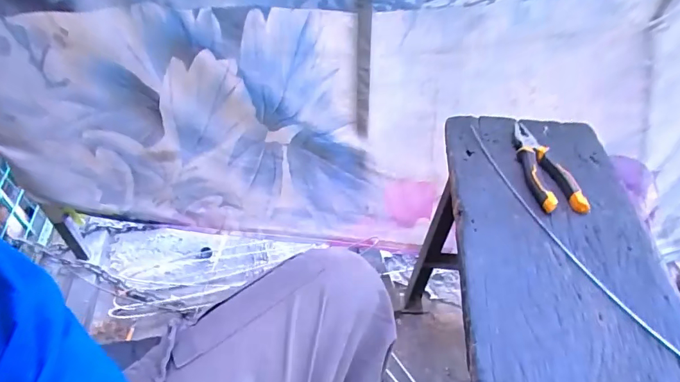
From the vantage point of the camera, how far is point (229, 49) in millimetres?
775

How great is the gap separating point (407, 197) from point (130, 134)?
23.60 inches

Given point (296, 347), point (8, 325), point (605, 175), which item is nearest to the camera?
point (8, 325)

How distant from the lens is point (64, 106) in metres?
0.767

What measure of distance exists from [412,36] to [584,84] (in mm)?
379

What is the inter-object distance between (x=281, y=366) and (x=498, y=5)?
0.741 metres

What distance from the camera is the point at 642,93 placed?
2.811 feet

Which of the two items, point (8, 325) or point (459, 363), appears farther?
point (459, 363)

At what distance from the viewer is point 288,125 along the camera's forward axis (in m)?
0.895

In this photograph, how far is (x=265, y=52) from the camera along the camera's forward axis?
31.72 inches

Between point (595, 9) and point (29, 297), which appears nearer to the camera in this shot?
point (29, 297)

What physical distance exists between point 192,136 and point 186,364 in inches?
23.20

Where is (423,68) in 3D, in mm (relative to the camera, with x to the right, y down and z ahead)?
(165, -243, 853)

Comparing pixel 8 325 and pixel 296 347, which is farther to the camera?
pixel 296 347

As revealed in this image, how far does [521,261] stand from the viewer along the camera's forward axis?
52.8 centimetres

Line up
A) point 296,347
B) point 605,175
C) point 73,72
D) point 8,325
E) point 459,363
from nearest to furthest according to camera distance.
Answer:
point 8,325
point 296,347
point 605,175
point 73,72
point 459,363

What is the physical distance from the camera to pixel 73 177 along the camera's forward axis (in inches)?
33.15

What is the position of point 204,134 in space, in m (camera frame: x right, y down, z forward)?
(-0.277, -0.116, 0.878)

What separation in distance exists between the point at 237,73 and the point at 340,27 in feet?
0.691

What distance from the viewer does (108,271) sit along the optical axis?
998 millimetres

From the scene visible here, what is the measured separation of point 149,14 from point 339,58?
1.077ft

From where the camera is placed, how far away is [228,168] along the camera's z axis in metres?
0.929

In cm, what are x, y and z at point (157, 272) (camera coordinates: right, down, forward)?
(-42.7, 19.1, 100.5)
